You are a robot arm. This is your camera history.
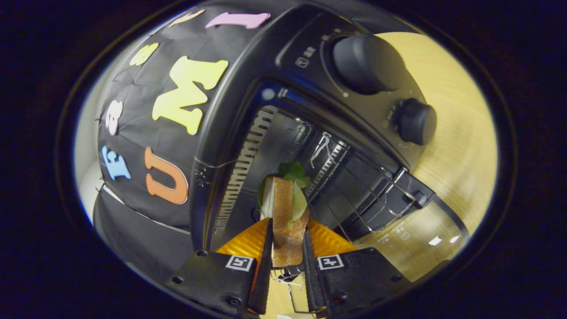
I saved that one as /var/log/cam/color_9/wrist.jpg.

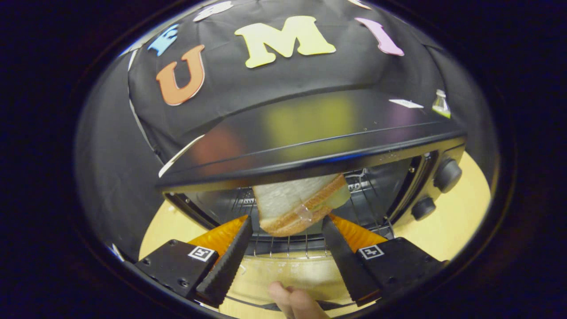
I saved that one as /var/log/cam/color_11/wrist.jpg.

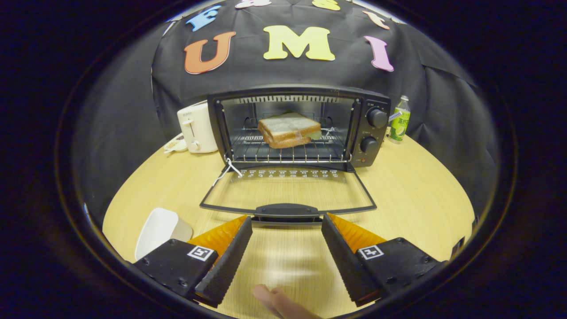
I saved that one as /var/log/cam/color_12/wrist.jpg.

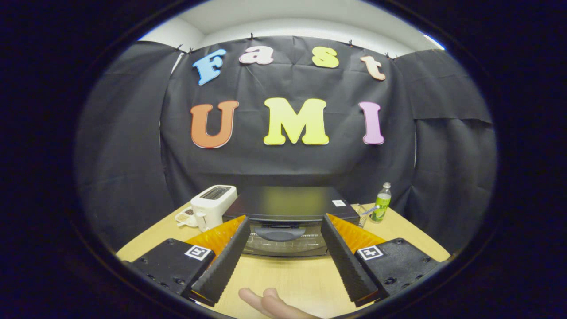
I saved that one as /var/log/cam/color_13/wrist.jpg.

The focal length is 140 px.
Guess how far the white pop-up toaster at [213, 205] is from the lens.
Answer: 371 millimeters.
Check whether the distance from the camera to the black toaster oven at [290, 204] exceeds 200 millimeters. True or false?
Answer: True.
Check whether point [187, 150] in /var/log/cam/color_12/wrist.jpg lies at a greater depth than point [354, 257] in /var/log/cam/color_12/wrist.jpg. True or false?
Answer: True.
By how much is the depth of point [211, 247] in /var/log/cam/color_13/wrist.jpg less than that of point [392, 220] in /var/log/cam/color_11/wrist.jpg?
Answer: 66 millimeters.
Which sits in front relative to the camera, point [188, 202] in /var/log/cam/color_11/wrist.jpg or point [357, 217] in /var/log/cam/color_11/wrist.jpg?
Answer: Point [188, 202] in /var/log/cam/color_11/wrist.jpg.
